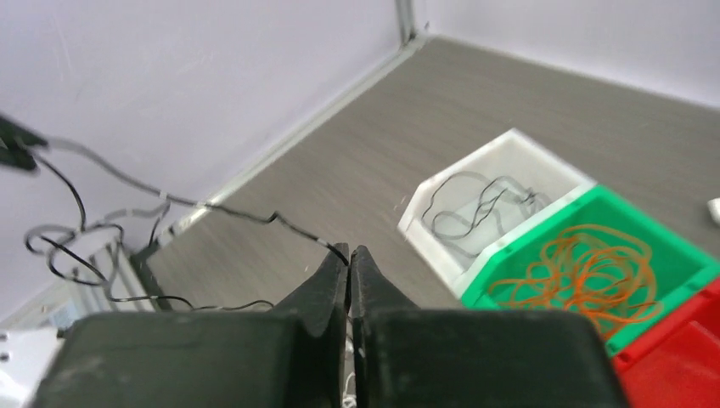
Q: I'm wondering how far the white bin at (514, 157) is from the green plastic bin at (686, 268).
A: 201 mm
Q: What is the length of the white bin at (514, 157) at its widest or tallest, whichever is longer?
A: 188 mm
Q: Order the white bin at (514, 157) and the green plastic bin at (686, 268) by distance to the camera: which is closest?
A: The green plastic bin
